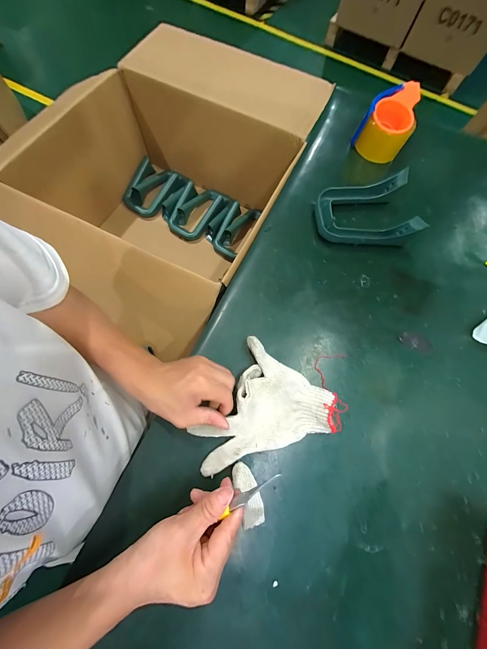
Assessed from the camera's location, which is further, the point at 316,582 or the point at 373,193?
the point at 373,193

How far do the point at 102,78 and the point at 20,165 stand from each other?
278 millimetres

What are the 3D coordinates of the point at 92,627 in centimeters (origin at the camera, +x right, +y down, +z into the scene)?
(-12.6, 25.5, 20.5)

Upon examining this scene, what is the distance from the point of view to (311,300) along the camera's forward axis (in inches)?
16.06

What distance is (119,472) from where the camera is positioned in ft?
1.074

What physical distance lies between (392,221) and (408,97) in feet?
0.807

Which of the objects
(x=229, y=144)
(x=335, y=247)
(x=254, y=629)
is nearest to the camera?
(x=254, y=629)

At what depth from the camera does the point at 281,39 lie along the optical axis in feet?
5.700

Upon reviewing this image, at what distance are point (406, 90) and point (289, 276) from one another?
17.58 inches

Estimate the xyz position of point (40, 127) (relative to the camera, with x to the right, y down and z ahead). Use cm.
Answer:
(-43.9, -42.6, 53.5)

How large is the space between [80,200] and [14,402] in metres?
0.714

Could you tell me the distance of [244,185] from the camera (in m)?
0.703

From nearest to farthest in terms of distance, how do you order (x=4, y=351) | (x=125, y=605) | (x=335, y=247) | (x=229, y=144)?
(x=4, y=351) → (x=125, y=605) → (x=335, y=247) → (x=229, y=144)

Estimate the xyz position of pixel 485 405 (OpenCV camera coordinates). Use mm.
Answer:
(360, 122, 366)

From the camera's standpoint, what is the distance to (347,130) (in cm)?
56.2

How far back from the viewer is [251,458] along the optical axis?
1.092ft

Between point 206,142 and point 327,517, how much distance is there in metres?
0.765

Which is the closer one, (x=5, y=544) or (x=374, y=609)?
(x=5, y=544)

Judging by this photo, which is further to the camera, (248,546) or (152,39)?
(152,39)

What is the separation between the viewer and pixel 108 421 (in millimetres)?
299

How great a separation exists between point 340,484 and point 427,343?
0.256 metres

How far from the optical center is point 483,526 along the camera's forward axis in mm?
317

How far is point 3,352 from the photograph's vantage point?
0.184m
